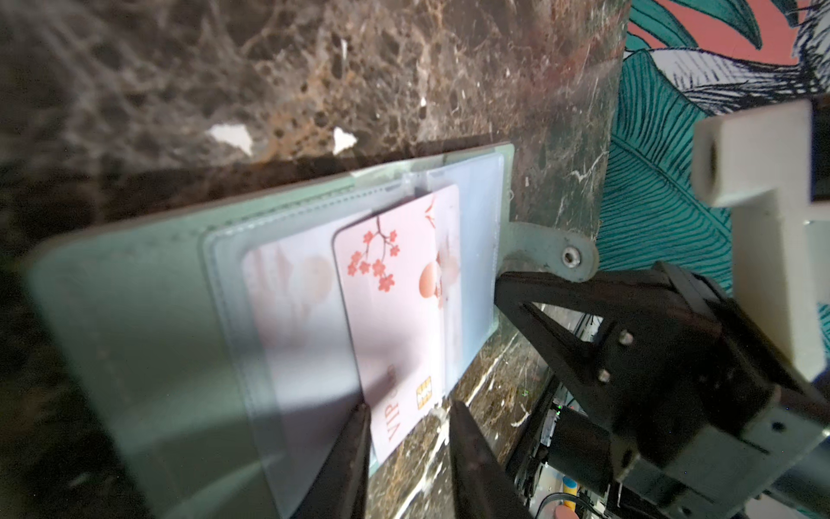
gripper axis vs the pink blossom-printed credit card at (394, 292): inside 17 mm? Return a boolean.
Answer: False
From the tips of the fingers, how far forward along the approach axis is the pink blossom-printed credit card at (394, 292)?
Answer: 19 mm
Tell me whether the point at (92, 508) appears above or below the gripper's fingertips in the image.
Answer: Below
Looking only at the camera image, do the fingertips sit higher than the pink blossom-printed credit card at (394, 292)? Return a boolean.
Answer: False
